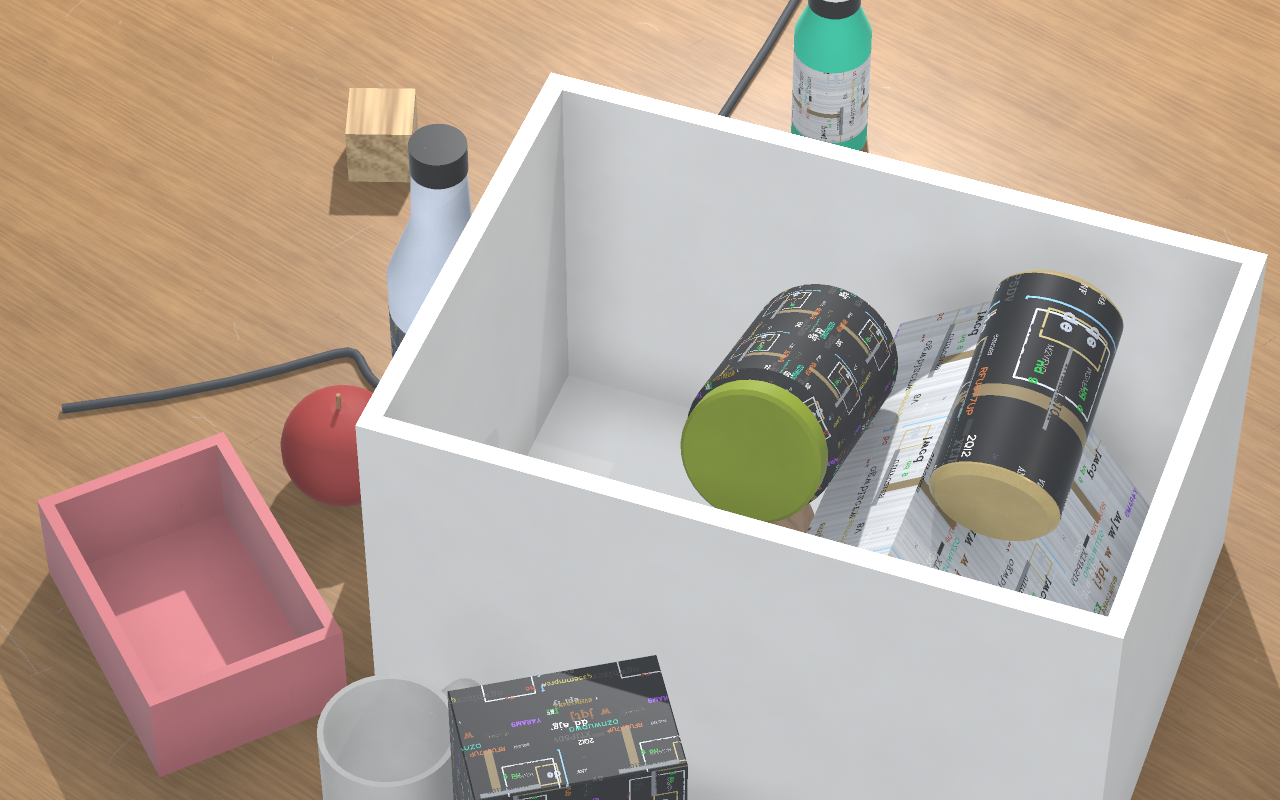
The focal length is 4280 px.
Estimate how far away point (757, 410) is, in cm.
203.2
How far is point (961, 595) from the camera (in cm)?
197.3
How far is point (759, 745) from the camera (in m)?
2.111
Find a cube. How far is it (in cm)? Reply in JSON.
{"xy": [380, 133], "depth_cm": 243.7}
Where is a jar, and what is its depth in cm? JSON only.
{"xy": [789, 403], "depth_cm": 202.9}
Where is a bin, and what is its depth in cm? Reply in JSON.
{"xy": [193, 603], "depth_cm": 225.0}
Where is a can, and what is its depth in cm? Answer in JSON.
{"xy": [1026, 405], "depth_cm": 205.9}
